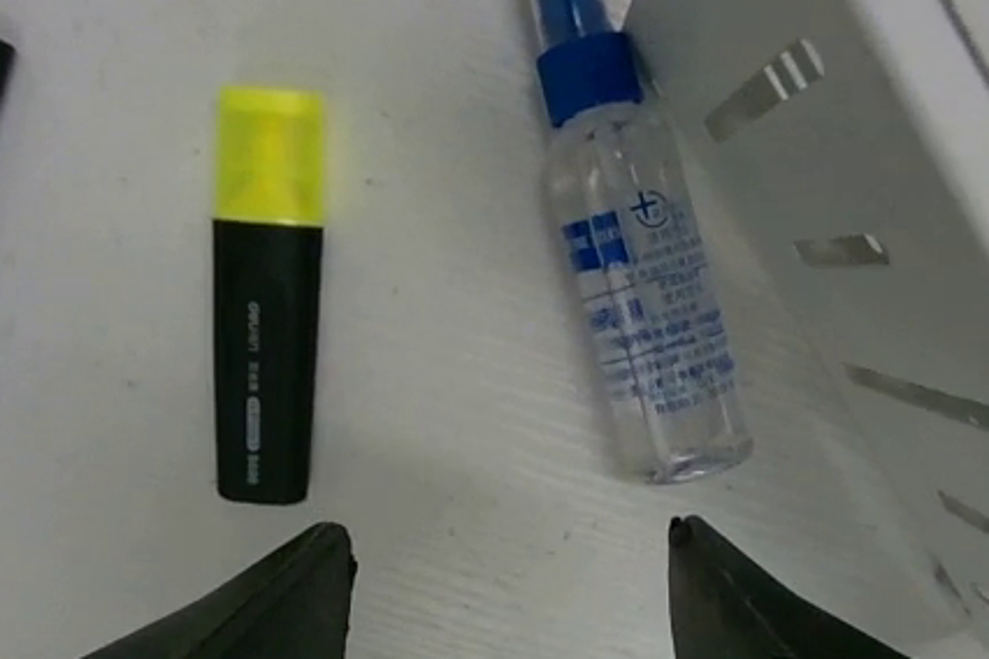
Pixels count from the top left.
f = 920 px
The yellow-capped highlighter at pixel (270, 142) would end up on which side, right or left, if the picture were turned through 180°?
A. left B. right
B. right
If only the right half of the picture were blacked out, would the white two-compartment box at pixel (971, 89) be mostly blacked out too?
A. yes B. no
A. yes
